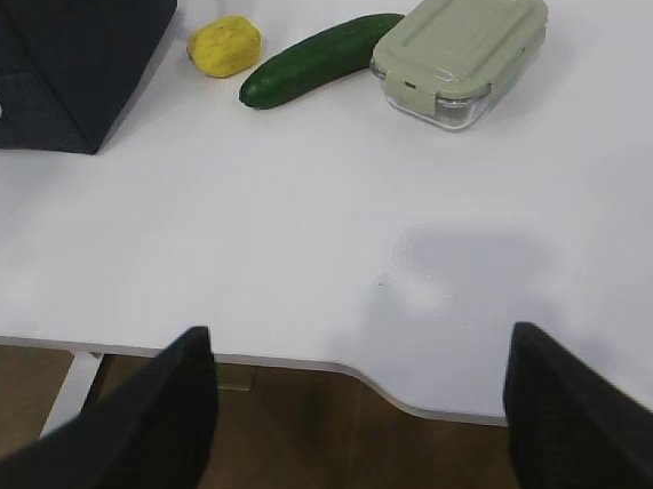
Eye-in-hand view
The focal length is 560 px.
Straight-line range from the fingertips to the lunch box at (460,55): 36cm.
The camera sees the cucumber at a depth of 49cm.
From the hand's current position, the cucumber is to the left.
